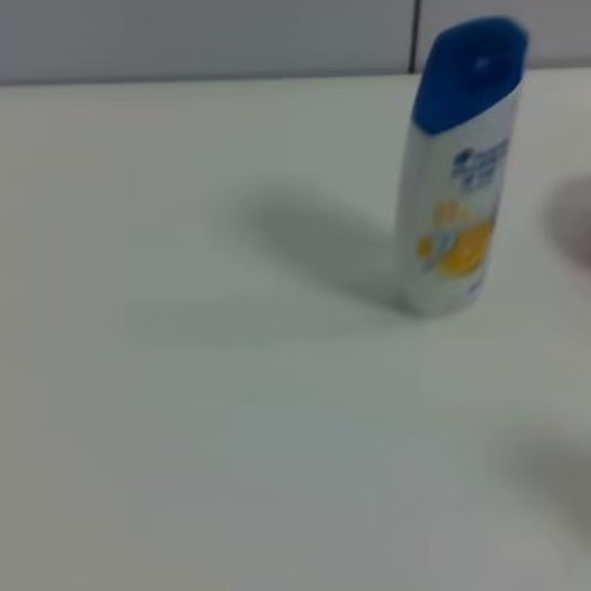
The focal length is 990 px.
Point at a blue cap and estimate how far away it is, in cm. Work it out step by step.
Location: (475, 64)
Opposite edges: (417, 95), (527, 39)
Span in the image = √((527 - 417)² + (95 - 39)²) = 123 px
True span ≈ 5.4 cm
Depth = focal length · true span / span in the image = 990 · 5.4 / 123 = 43.5 cm
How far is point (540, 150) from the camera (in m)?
0.673
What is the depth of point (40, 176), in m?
0.624
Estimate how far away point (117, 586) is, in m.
0.443
